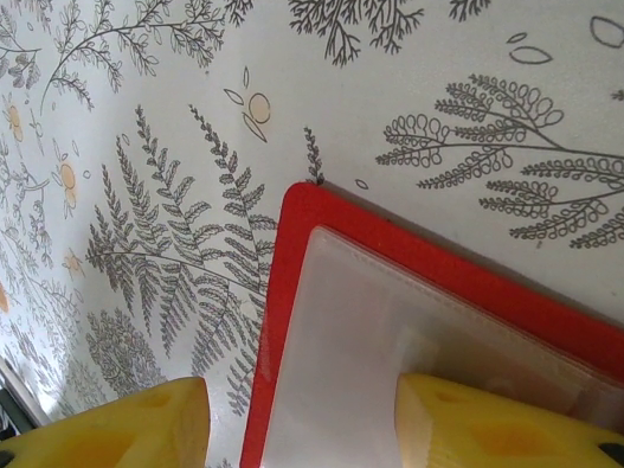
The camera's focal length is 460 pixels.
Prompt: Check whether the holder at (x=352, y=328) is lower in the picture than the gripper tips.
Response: no

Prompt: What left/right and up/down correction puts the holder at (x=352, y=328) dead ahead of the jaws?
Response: right 11 millimeters / up 5 millimeters

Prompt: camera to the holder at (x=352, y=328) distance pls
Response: 105 millimeters

